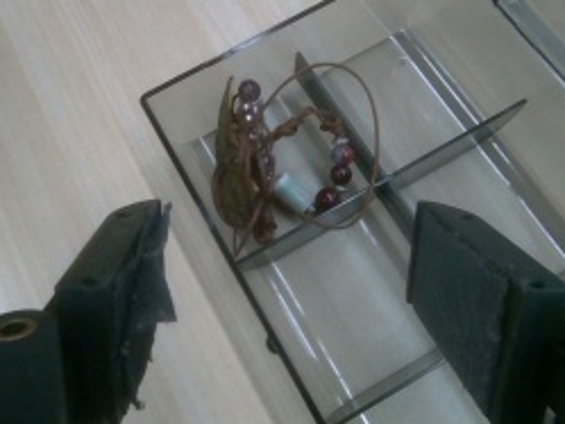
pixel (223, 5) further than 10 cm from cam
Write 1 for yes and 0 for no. 1
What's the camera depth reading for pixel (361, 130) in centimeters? 20 cm
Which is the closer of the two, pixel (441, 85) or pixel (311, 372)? Pixel (311, 372)
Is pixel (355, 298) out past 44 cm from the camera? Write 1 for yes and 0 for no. 0
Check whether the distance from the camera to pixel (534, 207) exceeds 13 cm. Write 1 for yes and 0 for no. 1
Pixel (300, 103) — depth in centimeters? 20 cm
